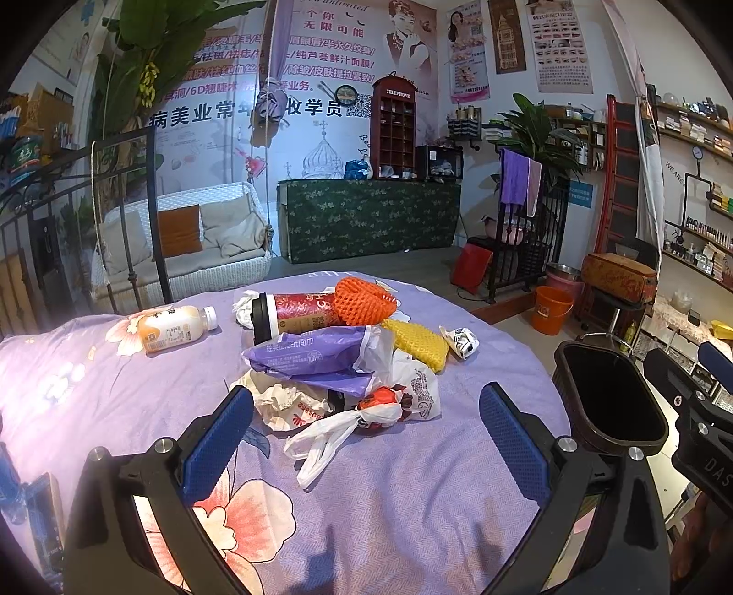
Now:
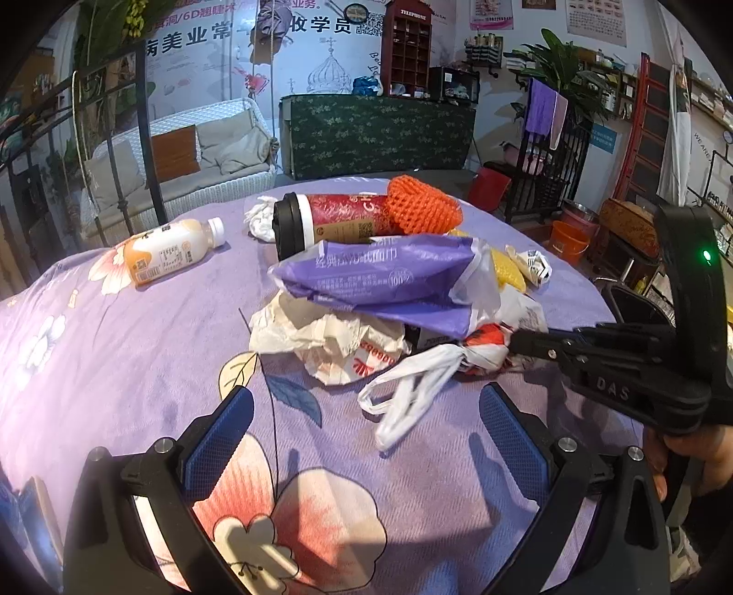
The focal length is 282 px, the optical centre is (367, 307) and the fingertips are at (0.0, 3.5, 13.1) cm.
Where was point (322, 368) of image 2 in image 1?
[272, 420]
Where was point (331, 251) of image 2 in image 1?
[287, 340]
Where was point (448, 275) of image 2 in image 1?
[351, 353]
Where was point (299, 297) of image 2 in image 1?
[259, 371]
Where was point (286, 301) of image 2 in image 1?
[255, 375]
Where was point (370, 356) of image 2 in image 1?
[304, 413]
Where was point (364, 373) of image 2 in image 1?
[300, 424]
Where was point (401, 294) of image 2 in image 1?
[319, 368]
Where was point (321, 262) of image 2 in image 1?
[269, 348]
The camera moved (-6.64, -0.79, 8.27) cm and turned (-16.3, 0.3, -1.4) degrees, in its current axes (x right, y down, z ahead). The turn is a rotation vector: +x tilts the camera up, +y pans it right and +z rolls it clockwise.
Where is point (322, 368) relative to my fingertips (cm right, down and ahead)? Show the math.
Match in image 1: (272, 420)
Lens distortion: too large to triangulate
Estimated depth ≈ 18.5 cm
Right of the camera ≈ -3.1 cm
Down from the camera ≈ 4.1 cm
Offset = (right, down, depth) - fingertips = (-3.1, 4.1, 18.5) - (0.0, 3.5, 13.1) = (-3.1, 0.6, 5.4) cm
Between the fingers? no
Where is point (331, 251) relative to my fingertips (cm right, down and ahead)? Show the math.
Match in image 1: (287, 340)
Lens distortion: too large to triangulate
Estimated depth ≈ 18.5 cm
Right of the camera = (x - centre x) × depth / focal length = (331 - 367) × 18.5 / 282 = -2.4 cm
Down from the camera = (y - centre y) × depth / focal length = (251 - 307) × 18.5 / 282 = -3.7 cm
Offset = (right, down, depth) - fingertips = (-2.4, -3.7, 18.5) - (0.0, 3.5, 13.1) = (-2.4, -7.2, 5.4) cm
Between the fingers? no
